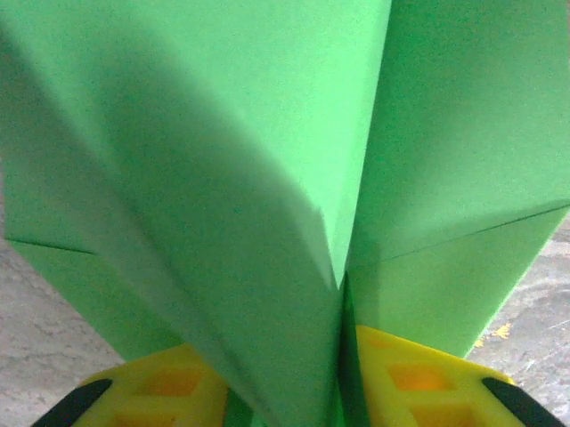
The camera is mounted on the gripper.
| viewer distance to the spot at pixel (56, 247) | 7.7 cm. |
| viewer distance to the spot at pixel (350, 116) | 7.2 cm. |
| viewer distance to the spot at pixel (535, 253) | 8.6 cm. |
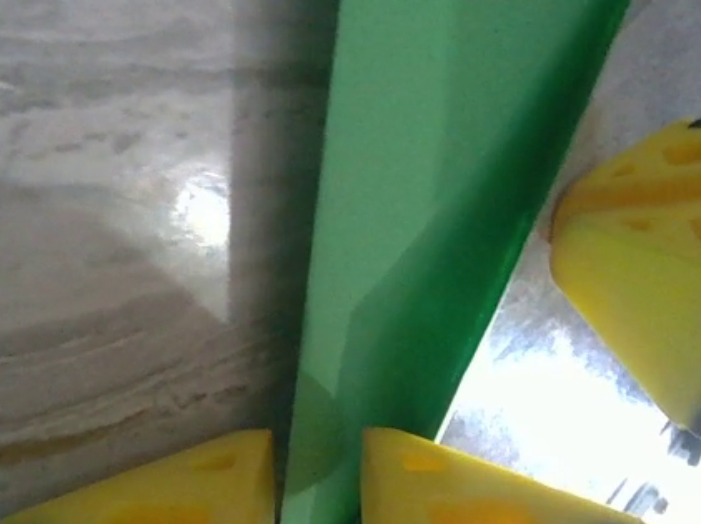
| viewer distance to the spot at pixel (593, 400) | 21.2 cm. |
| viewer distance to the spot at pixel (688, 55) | 16.5 cm. |
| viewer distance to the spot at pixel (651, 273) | 11.7 cm. |
